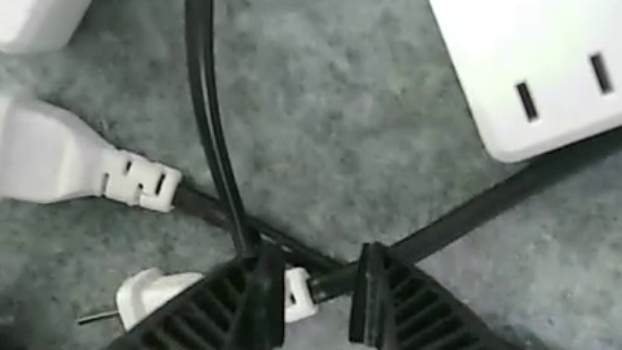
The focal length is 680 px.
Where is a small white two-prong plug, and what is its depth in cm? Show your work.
Location: (41, 156)
Endpoints: (52, 202), (56, 106)
Span in pixels = √((56 - 52)² + (202 - 106)²) = 96 px
Physical span ≈ 2.2 cm
Distance = focal length × physical span / span in pixels = 680 × 2.2 / 96 = 15.6 cm
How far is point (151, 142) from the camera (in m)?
0.161
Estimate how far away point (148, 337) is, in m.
0.099
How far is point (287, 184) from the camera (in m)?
0.156
